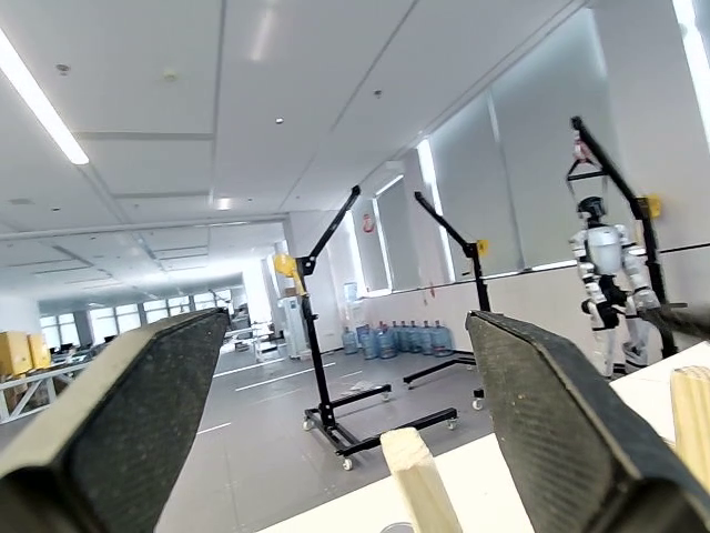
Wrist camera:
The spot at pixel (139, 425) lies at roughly 0.06 m from the camera.
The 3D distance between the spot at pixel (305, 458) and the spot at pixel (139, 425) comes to 2.34 m.
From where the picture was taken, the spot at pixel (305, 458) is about 2.15 m away.
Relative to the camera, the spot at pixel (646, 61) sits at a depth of 2.06 m.
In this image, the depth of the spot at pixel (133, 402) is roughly 0.06 m.
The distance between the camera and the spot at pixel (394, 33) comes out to 2.23 m.
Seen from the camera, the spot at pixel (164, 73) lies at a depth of 2.17 m.
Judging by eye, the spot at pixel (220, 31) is 1.95 m from the camera.
